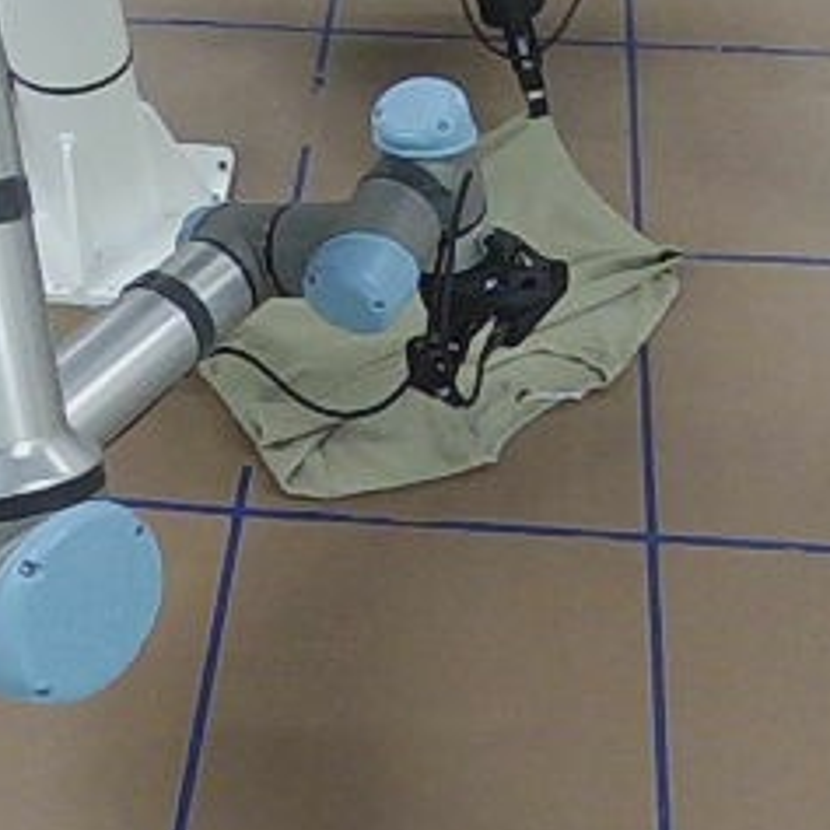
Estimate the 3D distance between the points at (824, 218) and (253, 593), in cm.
81.7
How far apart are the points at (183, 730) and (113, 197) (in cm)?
60.7
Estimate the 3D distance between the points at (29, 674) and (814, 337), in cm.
99.5
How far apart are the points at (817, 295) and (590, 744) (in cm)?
62.5
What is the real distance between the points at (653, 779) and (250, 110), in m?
1.00
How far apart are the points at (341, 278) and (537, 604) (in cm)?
39.4
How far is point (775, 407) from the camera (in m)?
1.33
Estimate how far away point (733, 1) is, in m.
1.76
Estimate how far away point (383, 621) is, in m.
1.18
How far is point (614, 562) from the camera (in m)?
1.22
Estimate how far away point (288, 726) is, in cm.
111.8
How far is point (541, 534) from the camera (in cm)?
123.6
